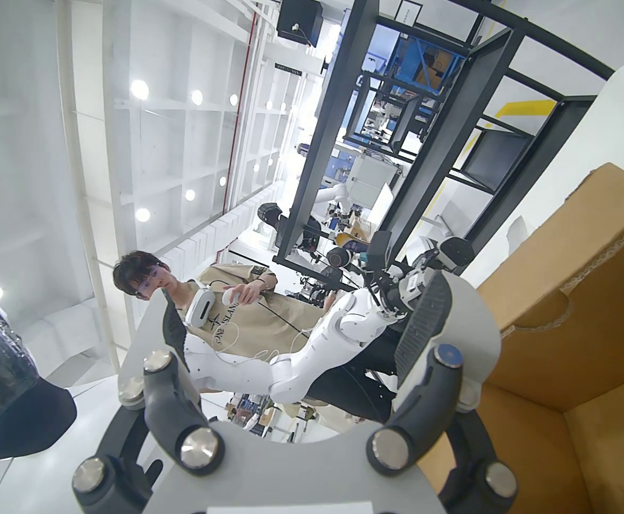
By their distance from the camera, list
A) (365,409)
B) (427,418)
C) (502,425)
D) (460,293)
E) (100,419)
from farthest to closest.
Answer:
(365,409) > (100,419) > (502,425) > (460,293) > (427,418)

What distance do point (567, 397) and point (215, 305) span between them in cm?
95.9

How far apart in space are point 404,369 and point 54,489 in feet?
1.549

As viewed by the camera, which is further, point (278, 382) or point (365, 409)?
point (365, 409)

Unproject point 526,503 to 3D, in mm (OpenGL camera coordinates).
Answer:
(191, -218, -203)

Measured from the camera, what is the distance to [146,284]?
1.009 meters

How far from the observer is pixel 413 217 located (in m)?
0.716

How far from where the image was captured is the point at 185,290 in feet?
3.265

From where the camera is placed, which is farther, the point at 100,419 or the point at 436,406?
the point at 100,419

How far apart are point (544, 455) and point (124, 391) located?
0.366 metres

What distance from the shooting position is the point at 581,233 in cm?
18.2

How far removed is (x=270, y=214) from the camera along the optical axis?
1.761m

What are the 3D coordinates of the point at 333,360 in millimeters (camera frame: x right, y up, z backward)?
(46, -247, -589)

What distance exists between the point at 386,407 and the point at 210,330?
68.0 cm

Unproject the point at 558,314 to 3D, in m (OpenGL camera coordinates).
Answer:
(0.212, -0.050, -0.212)

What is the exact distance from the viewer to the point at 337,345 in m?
0.563

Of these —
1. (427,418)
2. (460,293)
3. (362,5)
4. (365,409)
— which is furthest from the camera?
(365,409)

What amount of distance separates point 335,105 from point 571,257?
25.17 inches

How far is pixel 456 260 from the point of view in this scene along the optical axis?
43.1cm

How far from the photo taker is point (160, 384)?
71mm

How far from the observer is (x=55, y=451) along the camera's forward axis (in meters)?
0.305

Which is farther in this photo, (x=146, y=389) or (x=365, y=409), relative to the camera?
(x=365, y=409)

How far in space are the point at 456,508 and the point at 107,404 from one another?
513mm
